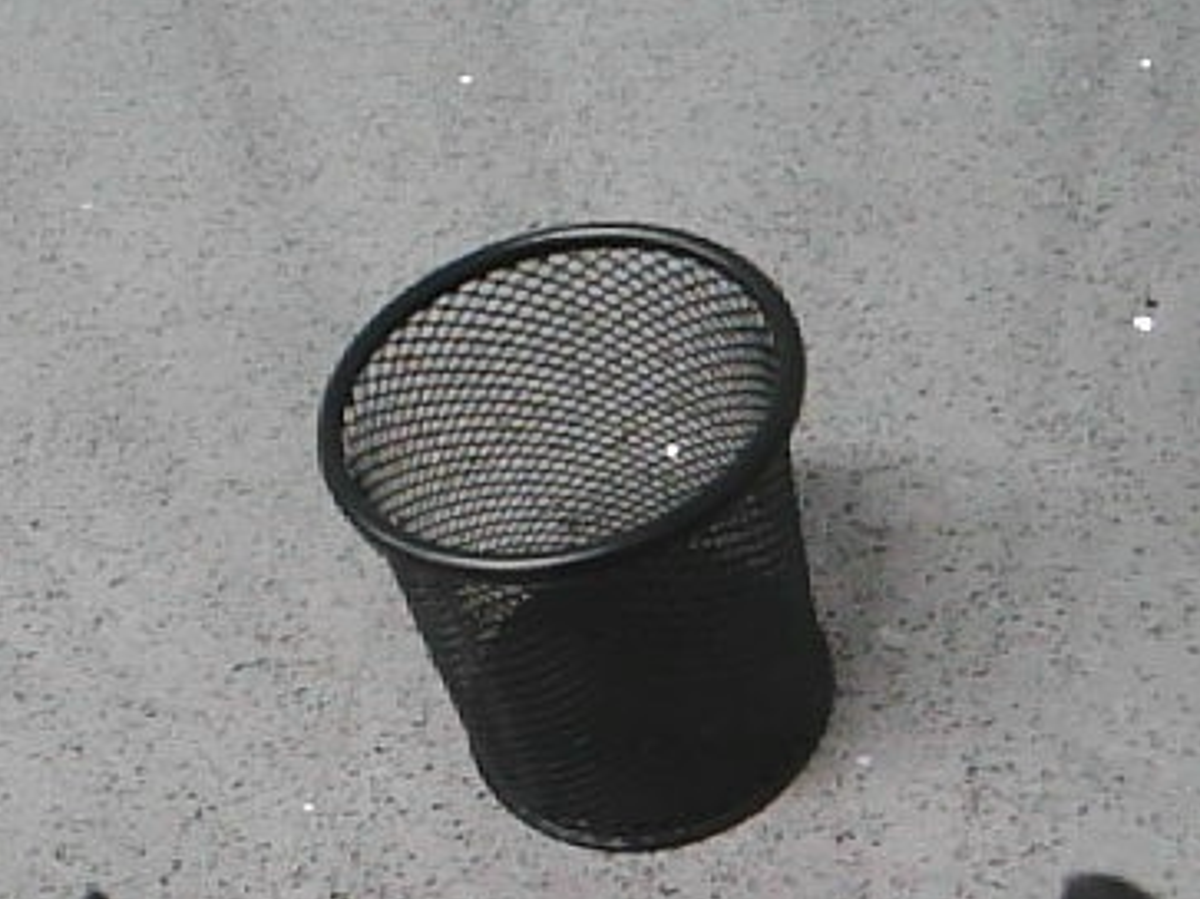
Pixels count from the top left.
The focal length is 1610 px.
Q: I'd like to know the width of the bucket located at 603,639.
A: About 7.7 cm.
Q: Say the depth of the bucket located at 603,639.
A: Roughly 28.3 cm from the viewpoint.
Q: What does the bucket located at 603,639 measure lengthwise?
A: 12.6 cm, roughly.
